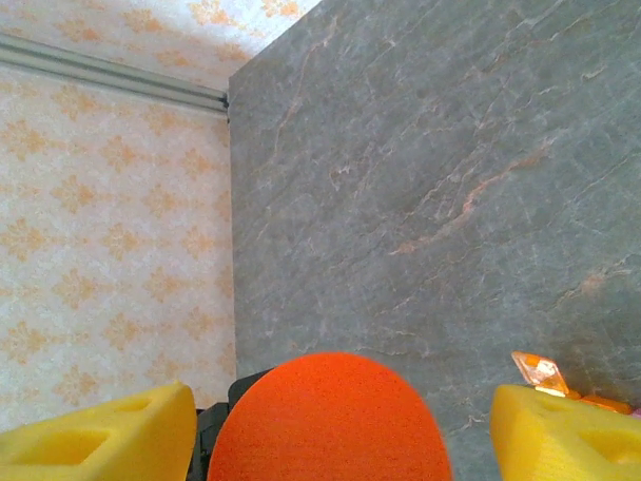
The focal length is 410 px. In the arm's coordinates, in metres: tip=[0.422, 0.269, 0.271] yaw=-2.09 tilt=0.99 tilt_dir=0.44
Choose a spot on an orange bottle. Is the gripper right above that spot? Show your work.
Orange bottle: pixel (329, 464)
Spot straight below the gripper: (343, 404)
Gap right in the image: about 0.008 m, after correcting for the viewing angle (in raw pixels, the point is left of the landing spot)
Gap up in the image: about -0.008 m
Image right, in the arm's axes = (cos(yaw), sin(yaw)) = (cos(-2.09), sin(-2.09)) = (-0.496, -0.868)
Image up, in the arm's axes = (-sin(yaw), cos(yaw)) = (0.868, -0.496)
Move = gap right * image right + gap up * image up = 0.008 * (-0.496, -0.868) + (-0.008) * (0.868, -0.496) = (-0.011, -0.003) m
New position = tip + move = (0.422, 0.269) + (-0.011, -0.003) = (0.411, 0.266) m
Length of the move = sqrt((-0.011)^2 + (-0.003)^2) = 0.011 m
Lined up (within 0.02 m)? 0.011 < 0.02, so yes
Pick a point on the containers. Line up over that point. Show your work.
Containers: pixel (540, 371)
Spot straight below the gripper: (343, 404)
Gap right in the image: about -0.054 m, after correcting for the viewing angle (in raw pixels, the point is right of the landing spot)
Gap up in the image: about -0.034 m, after correcting for the viewing angle (in raw pixels, the point is above the landing spot)
Image right, in the arm's axes = (cos(yaw), sin(yaw)) = (cos(-2.09), sin(-2.09)) = (-0.496, -0.868)
Image up, in the arm's axes = (-sin(yaw), cos(yaw)) = (0.868, -0.496)
Move = gap right * image right + gap up * image up = -0.054 * (-0.496, -0.868) + (-0.034) * (0.868, -0.496) = (-0.003, 0.064) m
New position = tip + move = (0.422, 0.269) + (-0.003, 0.064) = (0.419, 0.333) m
Length of the move = sqrt((-0.003)^2 + 0.064^2) = 0.064 m
Lined up already (within 0.02 m)? 0.064 >= 0.02, so no
